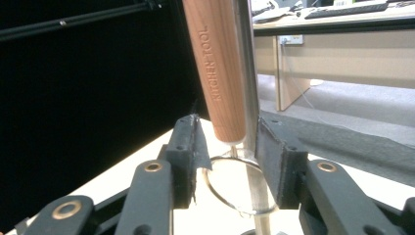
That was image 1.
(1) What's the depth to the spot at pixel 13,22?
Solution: 36.1 inches.
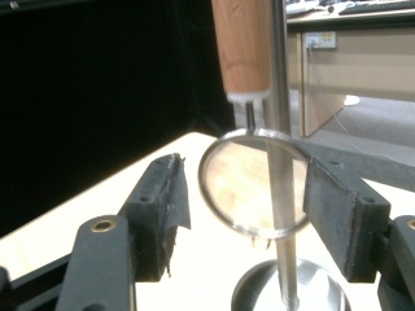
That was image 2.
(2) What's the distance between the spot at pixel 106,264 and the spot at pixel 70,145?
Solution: 52.3 inches.
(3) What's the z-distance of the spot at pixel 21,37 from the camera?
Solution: 41.4 inches.
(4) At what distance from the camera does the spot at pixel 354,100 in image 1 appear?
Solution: 69.2 inches.
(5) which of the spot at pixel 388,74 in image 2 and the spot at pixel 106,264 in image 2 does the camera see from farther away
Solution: The spot at pixel 388,74 in image 2.
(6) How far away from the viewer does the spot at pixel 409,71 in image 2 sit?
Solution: 51.0 inches.
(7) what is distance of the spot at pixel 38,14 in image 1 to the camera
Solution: 38.0 inches.
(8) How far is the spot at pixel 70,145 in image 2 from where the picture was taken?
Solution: 49.3 inches.
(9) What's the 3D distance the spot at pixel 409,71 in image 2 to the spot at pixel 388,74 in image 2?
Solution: 3.4 inches.
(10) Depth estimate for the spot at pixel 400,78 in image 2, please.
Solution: 52.5 inches.
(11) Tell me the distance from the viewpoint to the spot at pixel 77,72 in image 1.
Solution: 43.6 inches.
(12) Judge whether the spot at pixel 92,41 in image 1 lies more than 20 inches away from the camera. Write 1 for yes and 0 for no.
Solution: 1
